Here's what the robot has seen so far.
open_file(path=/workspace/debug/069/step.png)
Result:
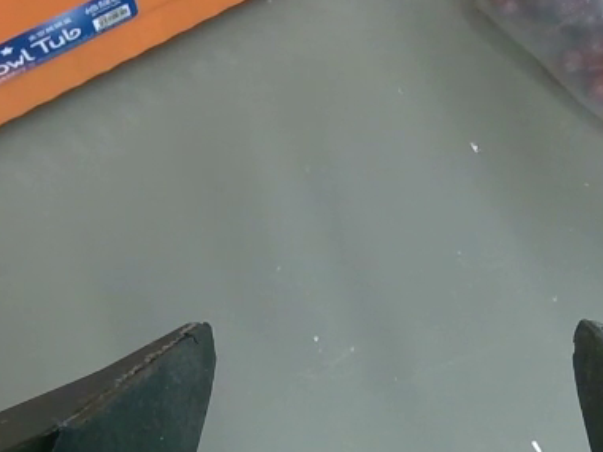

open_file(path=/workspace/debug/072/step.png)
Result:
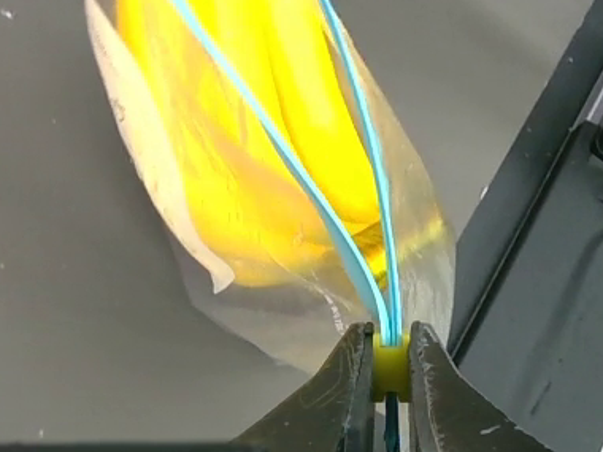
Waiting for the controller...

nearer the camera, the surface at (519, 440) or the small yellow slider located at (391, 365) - The surface at (519, 440)
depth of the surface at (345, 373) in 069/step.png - 14 inches
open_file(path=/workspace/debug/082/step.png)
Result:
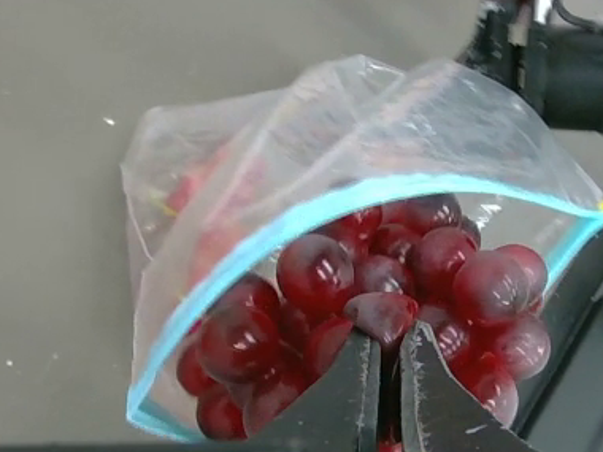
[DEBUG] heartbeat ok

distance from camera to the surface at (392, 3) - 20 inches
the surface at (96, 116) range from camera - 16 inches
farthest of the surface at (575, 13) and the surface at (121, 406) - The surface at (575, 13)
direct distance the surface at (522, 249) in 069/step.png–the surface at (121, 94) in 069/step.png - 10 inches
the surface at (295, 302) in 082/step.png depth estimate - 6 inches
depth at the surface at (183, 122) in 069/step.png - 15 inches
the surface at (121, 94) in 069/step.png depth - 15 inches
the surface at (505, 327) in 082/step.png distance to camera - 6 inches
